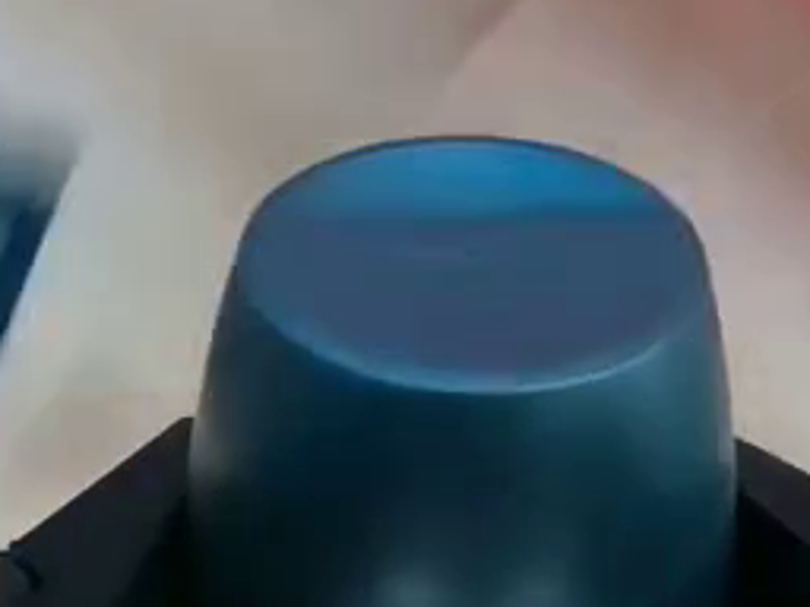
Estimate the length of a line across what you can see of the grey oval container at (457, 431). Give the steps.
True span ≈ 4.4 cm
Opposite edges: (191, 504), (735, 504)
Span in the image = 735 - 191 = 544 px
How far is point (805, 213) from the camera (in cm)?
20.0
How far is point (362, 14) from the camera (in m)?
0.195
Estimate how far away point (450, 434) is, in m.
0.069
